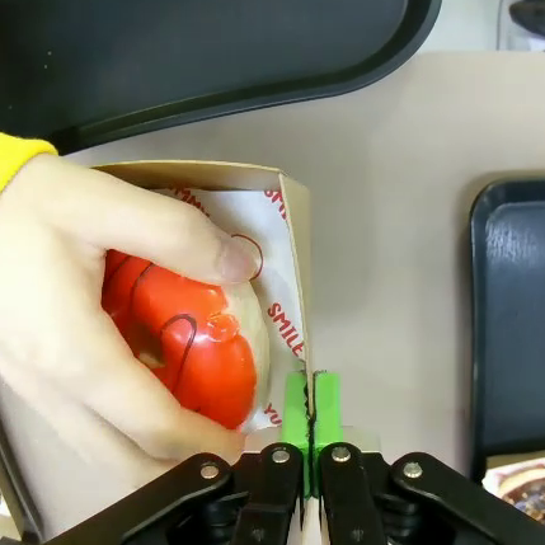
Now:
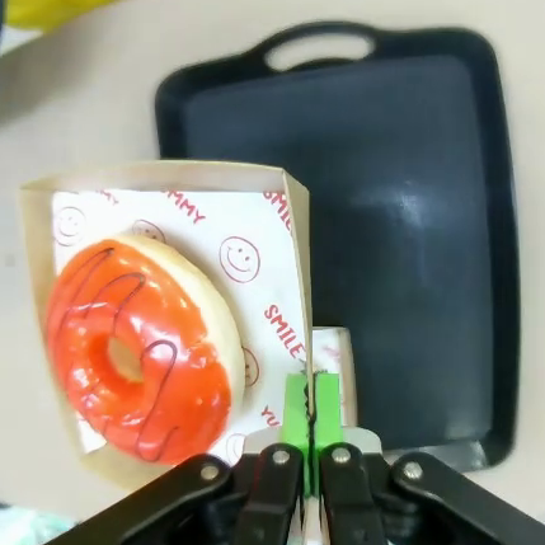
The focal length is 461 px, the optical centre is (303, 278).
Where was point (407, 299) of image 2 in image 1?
out of view
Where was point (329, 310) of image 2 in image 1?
out of view
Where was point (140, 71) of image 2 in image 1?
[426, 161]
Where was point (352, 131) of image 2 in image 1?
out of view
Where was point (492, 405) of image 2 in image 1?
out of view
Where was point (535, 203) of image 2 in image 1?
out of view
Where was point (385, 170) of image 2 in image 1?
out of view
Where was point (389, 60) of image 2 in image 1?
out of view
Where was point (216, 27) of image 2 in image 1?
[520, 125]
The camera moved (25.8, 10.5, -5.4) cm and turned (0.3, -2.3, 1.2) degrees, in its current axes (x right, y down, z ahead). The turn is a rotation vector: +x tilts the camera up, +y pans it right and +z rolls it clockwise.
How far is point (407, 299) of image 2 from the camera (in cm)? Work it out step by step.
In image 1: out of view, so can't triangulate
Depth by eye: about 38.7 cm
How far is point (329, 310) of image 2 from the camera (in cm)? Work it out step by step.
In image 1: out of view, so can't triangulate
Depth by eye: about 39.7 cm
